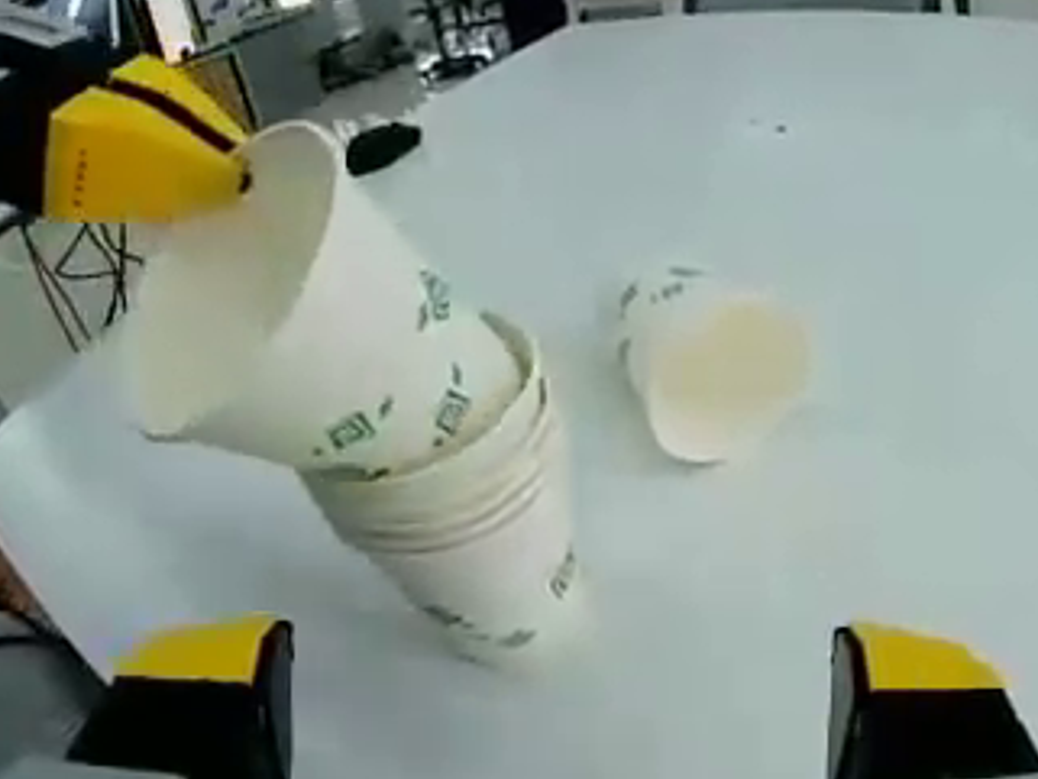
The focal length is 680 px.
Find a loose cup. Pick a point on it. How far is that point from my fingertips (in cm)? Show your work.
Where the fingertips would meet: at (614, 580), depth ≈ 12.8 cm
Loose cup: at (709, 366), depth ≈ 26.6 cm
Forward = object depth - fingertip depth = 26.6 - 12.8 = 13.8 cm
Right of the fingertips ≈ 4.9 cm
Down from the fingertips ≈ -3.0 cm
Straight-line distance = √(forward² + right² + down²) = √(13.8² + 4.9² + (-3.0)²) = 14.9 cm
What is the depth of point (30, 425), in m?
0.428
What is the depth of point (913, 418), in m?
0.267
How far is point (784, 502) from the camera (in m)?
0.249
